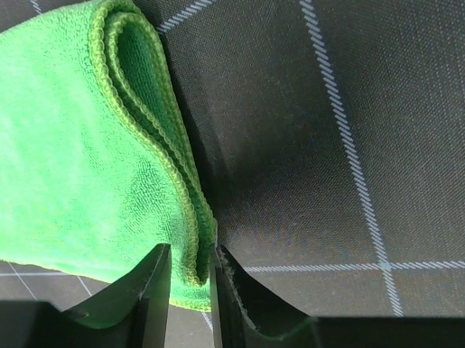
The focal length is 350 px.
distance from fingertips to the green towel seen at <41, 158>	9.9 cm.
